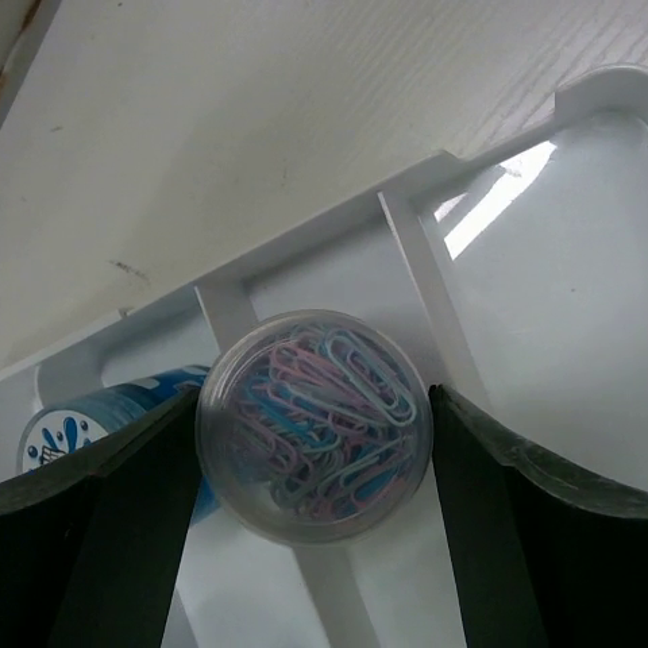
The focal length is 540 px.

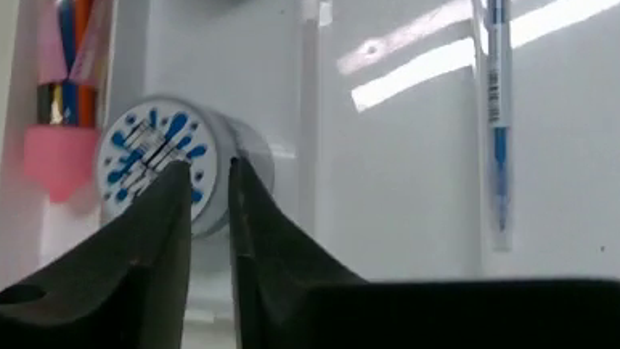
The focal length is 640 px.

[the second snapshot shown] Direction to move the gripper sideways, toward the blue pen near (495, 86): right.
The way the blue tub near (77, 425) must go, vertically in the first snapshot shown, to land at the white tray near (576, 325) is up.
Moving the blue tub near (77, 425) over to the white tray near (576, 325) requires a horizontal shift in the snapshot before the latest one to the right.
